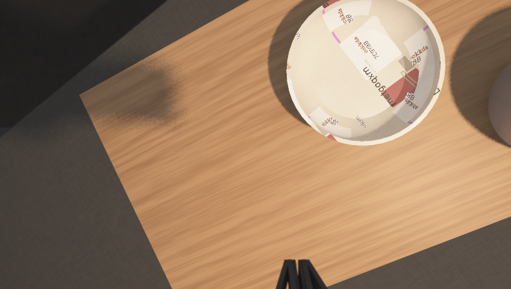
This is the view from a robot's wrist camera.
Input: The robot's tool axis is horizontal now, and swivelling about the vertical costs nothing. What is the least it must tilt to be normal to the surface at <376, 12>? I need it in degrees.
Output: 34
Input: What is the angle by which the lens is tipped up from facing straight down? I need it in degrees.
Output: 10
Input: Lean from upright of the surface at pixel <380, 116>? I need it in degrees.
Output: 46
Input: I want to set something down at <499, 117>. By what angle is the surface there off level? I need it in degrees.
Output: 83
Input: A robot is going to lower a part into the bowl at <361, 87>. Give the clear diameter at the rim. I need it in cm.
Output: 11.9
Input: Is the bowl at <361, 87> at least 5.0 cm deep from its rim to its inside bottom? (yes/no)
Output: No
